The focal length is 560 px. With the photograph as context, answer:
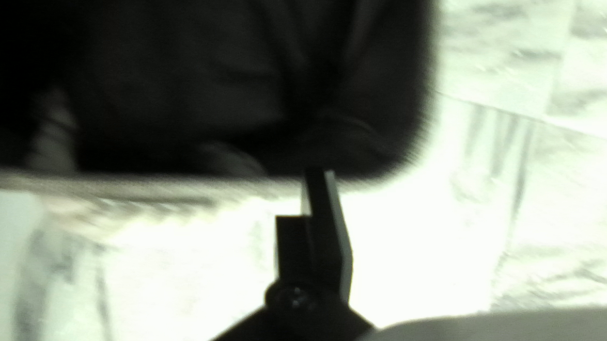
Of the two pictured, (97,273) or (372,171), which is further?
(97,273)

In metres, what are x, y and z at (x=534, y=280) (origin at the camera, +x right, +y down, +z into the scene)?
(0.152, 0.073, 0.380)

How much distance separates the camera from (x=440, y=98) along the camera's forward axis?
347 mm

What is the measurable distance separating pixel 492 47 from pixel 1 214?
300mm

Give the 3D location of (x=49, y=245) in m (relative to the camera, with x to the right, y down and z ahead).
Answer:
(-0.138, 0.041, 0.290)

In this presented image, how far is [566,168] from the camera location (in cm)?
37.8

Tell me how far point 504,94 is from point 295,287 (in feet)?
0.963

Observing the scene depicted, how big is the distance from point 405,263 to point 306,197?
0.240 metres

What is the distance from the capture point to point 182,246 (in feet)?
1.016

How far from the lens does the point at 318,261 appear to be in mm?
107

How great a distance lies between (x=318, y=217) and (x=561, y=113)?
30.4 cm

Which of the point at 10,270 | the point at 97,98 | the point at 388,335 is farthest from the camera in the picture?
the point at 10,270

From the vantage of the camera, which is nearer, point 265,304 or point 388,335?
point 388,335

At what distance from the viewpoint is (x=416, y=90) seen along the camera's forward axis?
216mm

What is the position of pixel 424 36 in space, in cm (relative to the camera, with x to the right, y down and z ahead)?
(4.4, -4.9, 21.2)

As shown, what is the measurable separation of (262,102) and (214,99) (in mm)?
21

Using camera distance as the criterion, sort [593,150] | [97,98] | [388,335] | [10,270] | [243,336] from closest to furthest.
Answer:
[388,335], [243,336], [97,98], [10,270], [593,150]

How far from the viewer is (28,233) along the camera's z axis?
11.27 inches

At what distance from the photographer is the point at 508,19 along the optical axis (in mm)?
355

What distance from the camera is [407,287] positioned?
35.4cm

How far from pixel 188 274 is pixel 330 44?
152 mm

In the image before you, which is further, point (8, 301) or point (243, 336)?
point (8, 301)

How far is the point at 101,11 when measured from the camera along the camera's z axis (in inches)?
8.22
